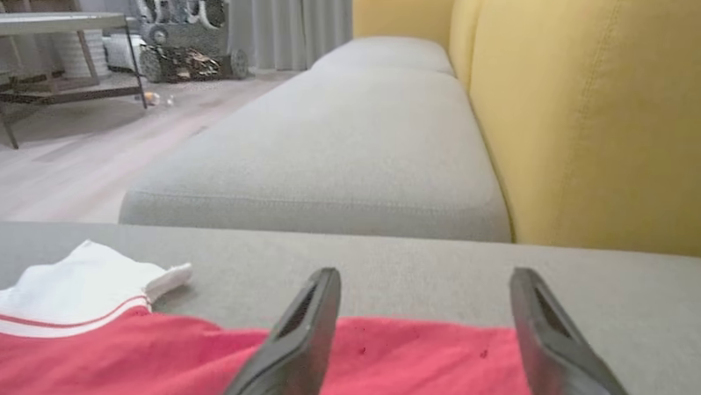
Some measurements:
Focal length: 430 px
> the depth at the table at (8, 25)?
1.828 meters.
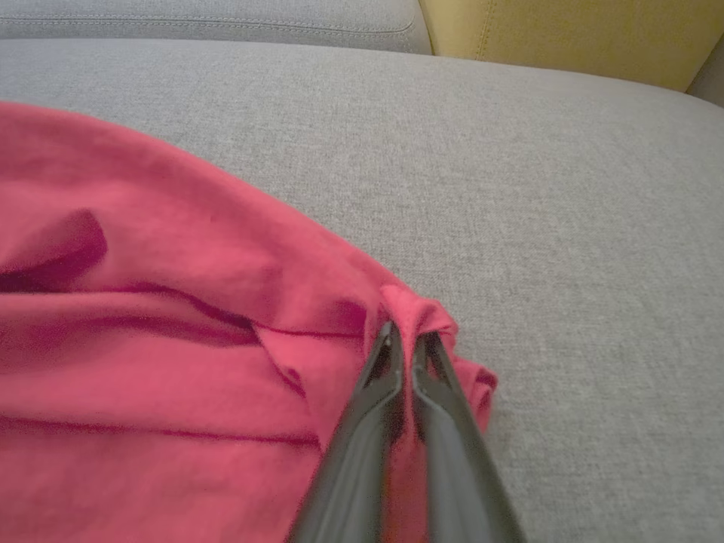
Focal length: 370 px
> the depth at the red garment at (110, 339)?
0.107 meters.
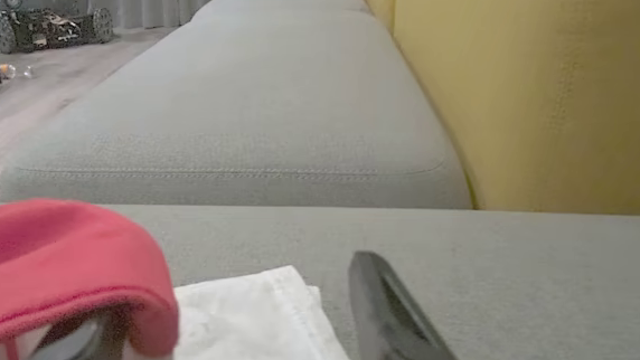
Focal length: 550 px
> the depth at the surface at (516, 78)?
0.575 meters.
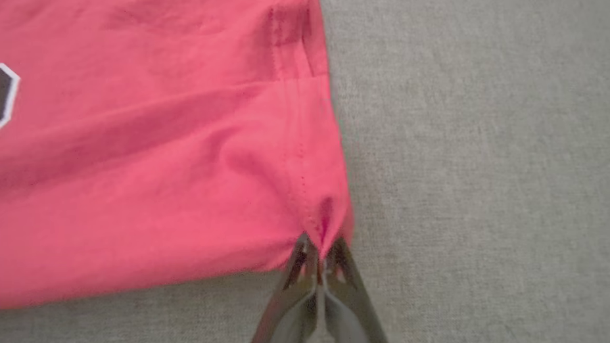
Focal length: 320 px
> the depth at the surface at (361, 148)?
0.156 meters.
